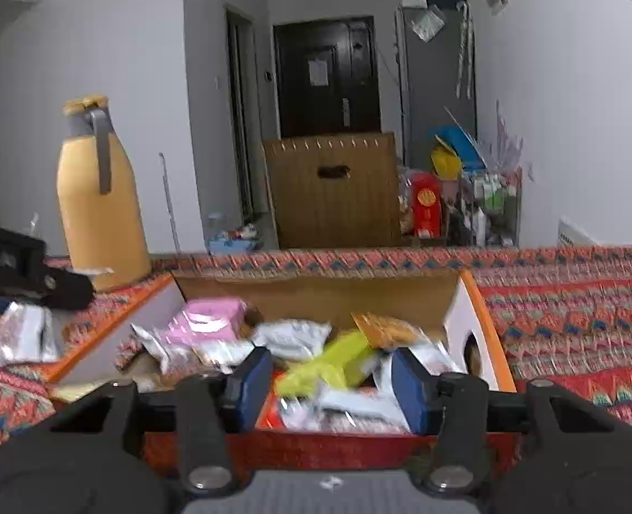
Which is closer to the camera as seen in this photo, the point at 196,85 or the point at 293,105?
the point at 196,85

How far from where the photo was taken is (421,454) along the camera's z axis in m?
0.196

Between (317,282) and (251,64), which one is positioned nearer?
(317,282)

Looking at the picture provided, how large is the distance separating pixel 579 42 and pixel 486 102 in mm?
1458

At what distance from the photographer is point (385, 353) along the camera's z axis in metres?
0.346

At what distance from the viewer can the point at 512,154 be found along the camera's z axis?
1.921m

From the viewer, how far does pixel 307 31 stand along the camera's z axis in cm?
426.1

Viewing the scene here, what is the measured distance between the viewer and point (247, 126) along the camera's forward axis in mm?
3846

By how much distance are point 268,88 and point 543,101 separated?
3.477 meters

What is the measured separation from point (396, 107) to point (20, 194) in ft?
13.272

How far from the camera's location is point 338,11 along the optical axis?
13.473 feet

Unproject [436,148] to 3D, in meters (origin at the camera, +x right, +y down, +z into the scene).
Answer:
(0.841, -0.762, 2.743)

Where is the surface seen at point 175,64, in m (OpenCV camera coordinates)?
(-0.971, -1.313, 2.491)

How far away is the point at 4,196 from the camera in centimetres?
302.4

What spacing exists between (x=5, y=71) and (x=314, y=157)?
11.194ft

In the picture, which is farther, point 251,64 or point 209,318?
point 251,64

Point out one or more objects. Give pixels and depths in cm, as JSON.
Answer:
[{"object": "pink packet", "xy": [209, 318], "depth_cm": 39.0}, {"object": "lime-green packet", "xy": [331, 360], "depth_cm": 30.2}, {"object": "orange cardboard box", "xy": [483, 318], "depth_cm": 29.6}, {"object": "silver packet", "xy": [26, 332], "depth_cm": 15.8}]

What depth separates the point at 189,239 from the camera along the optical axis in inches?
115.12
